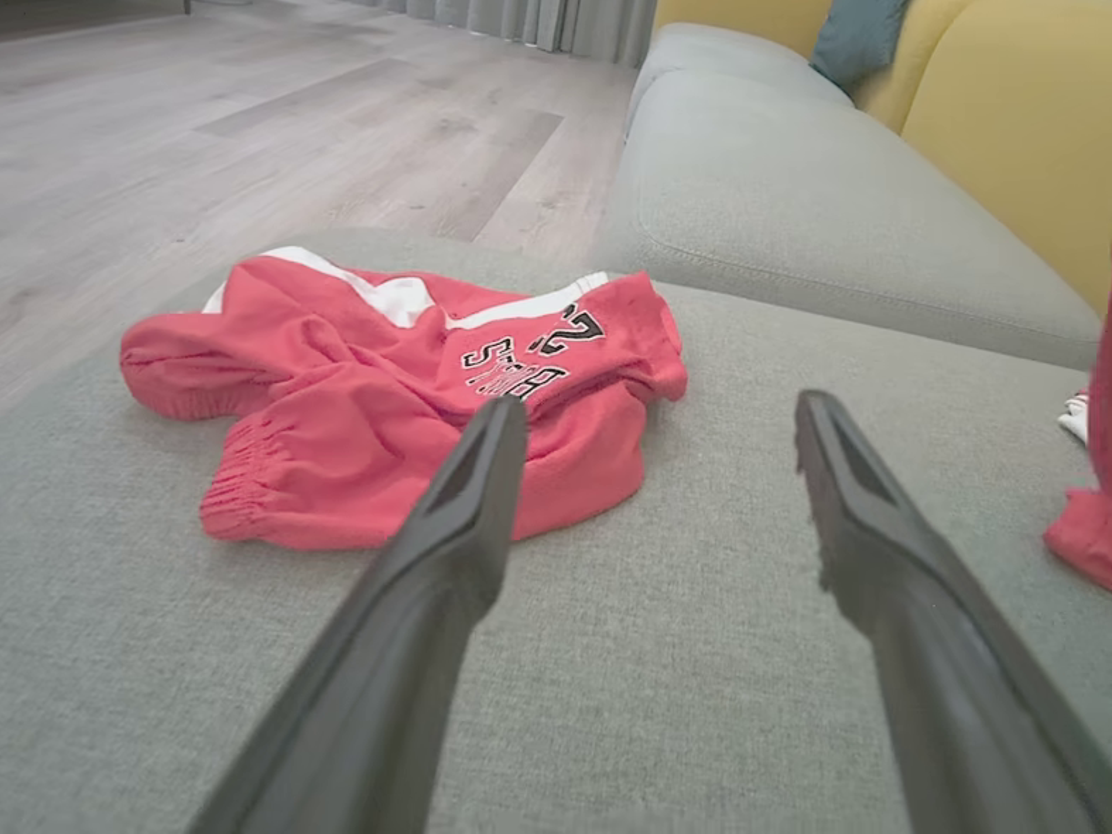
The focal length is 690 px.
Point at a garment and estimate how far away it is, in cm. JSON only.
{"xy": [438, 355], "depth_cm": 31.4}
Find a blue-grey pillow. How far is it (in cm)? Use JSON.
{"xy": [854, 51], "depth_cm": 182.4}
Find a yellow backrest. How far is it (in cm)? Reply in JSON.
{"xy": [1091, 101], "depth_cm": 94.1}
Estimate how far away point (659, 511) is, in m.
0.29
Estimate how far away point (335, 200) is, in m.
1.40
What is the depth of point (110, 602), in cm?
21.3
